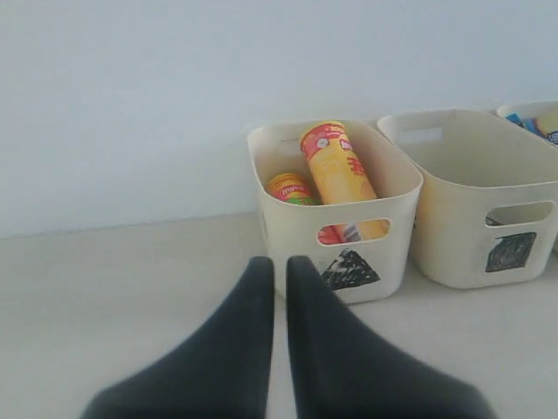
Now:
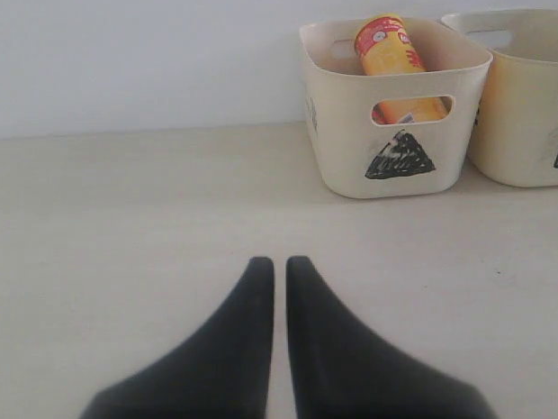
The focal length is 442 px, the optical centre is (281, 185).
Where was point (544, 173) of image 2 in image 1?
[478, 277]
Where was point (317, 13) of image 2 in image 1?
[264, 118]
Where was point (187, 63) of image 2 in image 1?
[138, 166]
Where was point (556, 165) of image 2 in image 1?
[487, 270]
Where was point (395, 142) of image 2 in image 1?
[341, 259]
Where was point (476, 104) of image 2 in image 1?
[412, 221]
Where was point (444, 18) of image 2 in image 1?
[379, 122]
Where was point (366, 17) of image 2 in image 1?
[310, 120]
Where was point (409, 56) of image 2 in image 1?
[350, 163]
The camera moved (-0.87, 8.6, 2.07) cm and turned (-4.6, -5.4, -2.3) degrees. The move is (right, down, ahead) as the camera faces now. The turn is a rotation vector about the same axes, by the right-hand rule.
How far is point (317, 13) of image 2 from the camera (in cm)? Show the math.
Match in image 1: (264, 118)
Lens distortion: small
Without the rotation = (264, 118) rotated by (4.6, 5.4, 2.3) degrees = (309, 81)
Shift in y = 81 - 13 = 68 px
Pixels from centre = 81 - 185 = -104 px
Depth = (focal length * move down - pixels from centre * move ahead) / shift = (442 * 8.6 - (-104) * 2.07) / 68 = (3801.2 - (-215.28)) / 68 = 4016.48 / 68 = 59.1 cm
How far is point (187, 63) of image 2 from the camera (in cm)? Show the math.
Match in image 1: (138, 166)
Lens distortion: small
Without the rotation = (138, 166) rotated by (4.6, 5.4, 2.3) degrees = (184, 126)
Shift in y = 126 - 63 = 63 px
Pixels from centre = 126 - 185 = -59 px
Depth = (focal length * move down - pixels from centre * move ahead) / shift = (442 * 8.6 - (-59) * 2.07) / 63 = (3801.2 - (-122.13)) / 63 = 3923.33 / 63 = 62.3 cm
